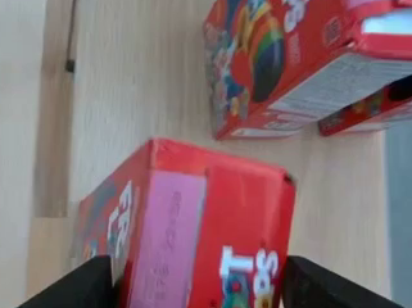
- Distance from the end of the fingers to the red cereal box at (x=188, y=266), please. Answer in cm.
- Close to 1.9 centimeters.
